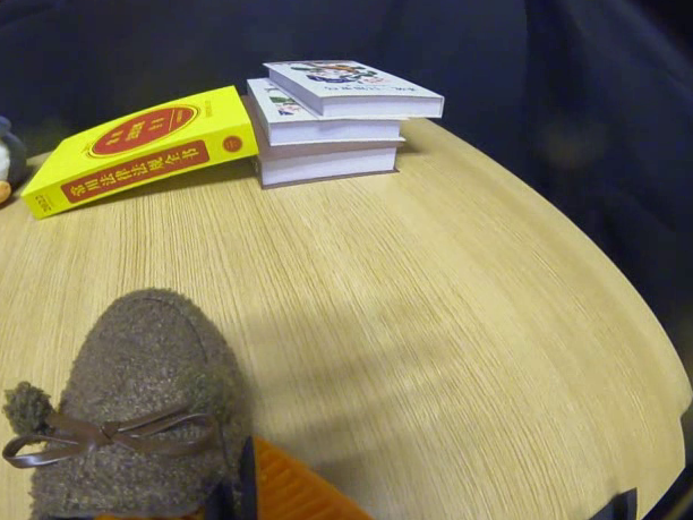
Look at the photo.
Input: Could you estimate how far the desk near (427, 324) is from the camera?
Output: 24.7 centimeters.
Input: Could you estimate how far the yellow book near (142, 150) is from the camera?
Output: 31.6 centimeters.
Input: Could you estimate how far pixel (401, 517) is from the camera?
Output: 14.3 centimeters.
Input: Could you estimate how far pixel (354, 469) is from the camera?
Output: 16.4 centimeters.
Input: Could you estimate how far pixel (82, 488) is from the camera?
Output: 7.1 centimeters.
